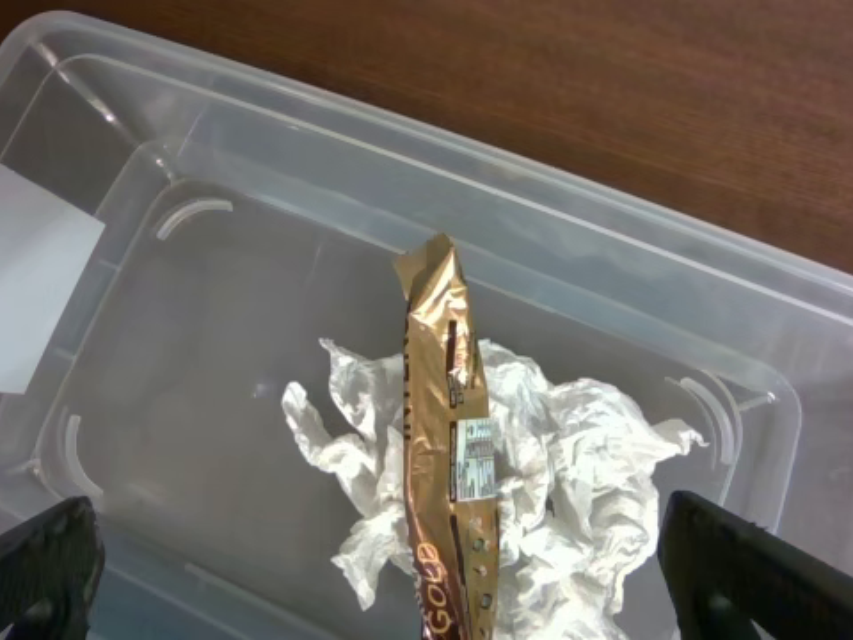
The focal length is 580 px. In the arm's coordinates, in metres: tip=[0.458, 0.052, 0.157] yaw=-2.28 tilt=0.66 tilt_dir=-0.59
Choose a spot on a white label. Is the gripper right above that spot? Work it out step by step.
White label: pixel (477, 486)
Going straight down, the gripper lands at: (409, 479)
Gap right in the image ≈ 0.025 m
Gap up in the image ≈ -0.003 m
Image right, in the arm's axes = (cos(yaw), sin(yaw)) = (cos(-2.28), sin(-2.28)) = (-0.651, -0.759)
Image up, in the arm's axes = (-sin(yaw), cos(yaw)) = (0.759, -0.651)
Move = gap right × image right + gap up × image up = 0.025 × (-0.651, -0.759) + (-0.003) × (0.759, -0.651) = (-0.019, -0.017) m
Goal = tip + move = (0.458, 0.052) + (-0.019, -0.017) = (0.439, 0.035) m
Length of the move = √((-0.019)² + (-0.017)²) = 0.025 m
Lined up (within 0.02 m)? 0.025 ≥ 0.02, so no
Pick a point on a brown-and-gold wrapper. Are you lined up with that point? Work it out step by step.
Brown-and-gold wrapper: pixel (448, 463)
Going straight down, the gripper lands at: (409, 479)
Gap right in the image ≈ 0.014 m
Gap up in the image ≈ 0.007 m
Image right, in the arm's axes = (cos(yaw), sin(yaw)) = (cos(-2.28), sin(-2.28)) = (-0.651, -0.759)
Image up, in the arm's axes = (-sin(yaw), cos(yaw)) = (0.759, -0.651)
Move = gap right × image right + gap up × image up = 0.014 × (-0.651, -0.759) + 0.007 × (0.759, -0.651) = (-0.004, -0.015) m
Goal = tip + move = (0.458, 0.052) + (-0.004, -0.015) = (0.454, 0.037) m
Length of the move = √((-0.004)² + (-0.015)²) = 0.016 m
Lined up (within 0.02 m)? 0.016 < 0.02, so yes
